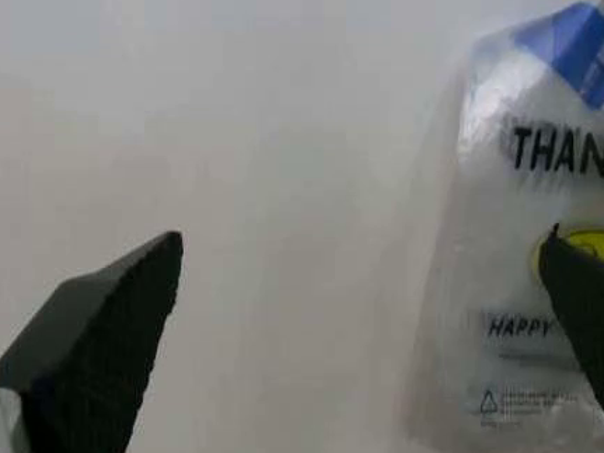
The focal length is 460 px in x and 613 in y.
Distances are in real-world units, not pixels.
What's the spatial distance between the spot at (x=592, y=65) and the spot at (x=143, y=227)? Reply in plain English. Just about 45.4 centimeters.
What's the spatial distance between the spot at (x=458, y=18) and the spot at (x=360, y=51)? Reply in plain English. Just about 9.4 centimeters.
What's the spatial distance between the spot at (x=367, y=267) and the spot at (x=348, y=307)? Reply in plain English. Just about 4.2 centimeters.
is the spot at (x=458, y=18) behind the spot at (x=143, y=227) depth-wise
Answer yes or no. no
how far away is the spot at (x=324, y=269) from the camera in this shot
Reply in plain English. Roughly 49.4 centimeters from the viewpoint.
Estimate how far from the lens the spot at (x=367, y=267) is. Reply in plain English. Depth: 49.0 centimeters.
